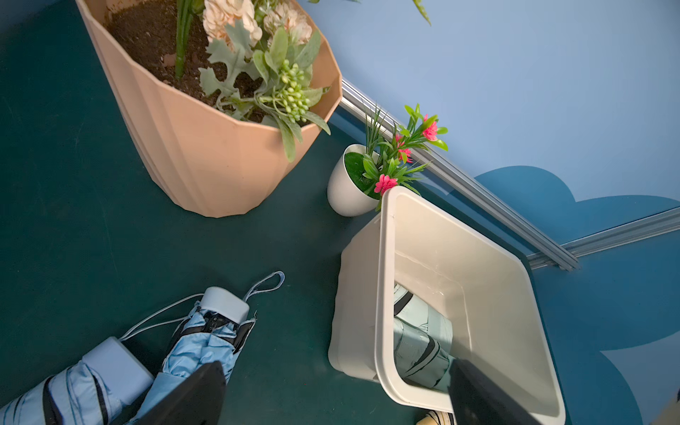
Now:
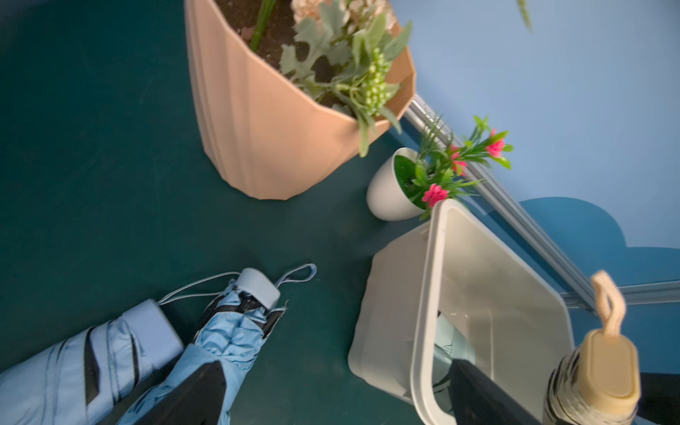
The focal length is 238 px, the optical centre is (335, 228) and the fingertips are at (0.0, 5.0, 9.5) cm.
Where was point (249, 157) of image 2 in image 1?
[191, 179]
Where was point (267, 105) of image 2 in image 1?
[191, 128]
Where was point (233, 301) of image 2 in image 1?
[198, 322]
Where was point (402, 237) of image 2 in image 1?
[362, 230]
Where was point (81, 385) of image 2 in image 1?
out of view
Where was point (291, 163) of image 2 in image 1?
[235, 179]
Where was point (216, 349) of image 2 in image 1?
[185, 373]
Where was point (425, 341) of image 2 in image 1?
[384, 324]
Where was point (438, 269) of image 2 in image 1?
[392, 254]
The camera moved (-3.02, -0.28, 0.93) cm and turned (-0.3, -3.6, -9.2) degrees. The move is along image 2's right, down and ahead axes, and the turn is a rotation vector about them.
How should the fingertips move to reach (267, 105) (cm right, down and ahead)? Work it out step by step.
Same point in image 1: (191, 128)
Lens distortion: small
With the camera's turn undone = (191, 128) rotated by (0.3, 3.6, 9.2) degrees = (227, 110)
Disparity in x = 227 - 267 = -40 px
Pixels from centre = 227 - 335 = -108 px
Depth = (focal length × move right - pixels from centre × move ahead) / disparity = (238 × (-3.02) - (-108) × 0.93) / (-40) = (-718.76 - (-100.44)) / (-40) = -618.32 / (-40) = 15.5 cm
Right of the camera ≈ -4.5 cm
Down from the camera ≈ -7.5 cm
Offset = (right, down, depth) - fingertips = (-4.5, -7.5, 15.5) - (0.0, 5.0, 9.5) = (-4.5, -12.5, 6.0) cm
Is that point where the fingertips would close? no
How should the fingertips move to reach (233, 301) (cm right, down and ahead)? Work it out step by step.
Same point in image 1: (198, 322)
Lens distortion: small
With the camera's turn undone = (198, 322) rotated by (0.3, 3.6, 9.2) degrees = (205, 296)
Disparity in x = 205 - 233 = -28 px
Pixels from centre = 205 - 335 = -130 px
Depth = (focal length × move right - pixels from centre × move ahead) / disparity = (238 × (-3.02) - (-130) × 0.93) / (-28) = (-718.76 - (-120.9)) / (-28) = -597.86 / (-28) = 21.4 cm
Right of the camera ≈ -9.2 cm
Down from the camera ≈ 6.1 cm
Offset = (right, down, depth) - fingertips = (-9.2, 6.1, 21.4) - (0.0, 5.0, 9.5) = (-9.2, 1.1, 11.9) cm
Is that point where the fingertips would close? no
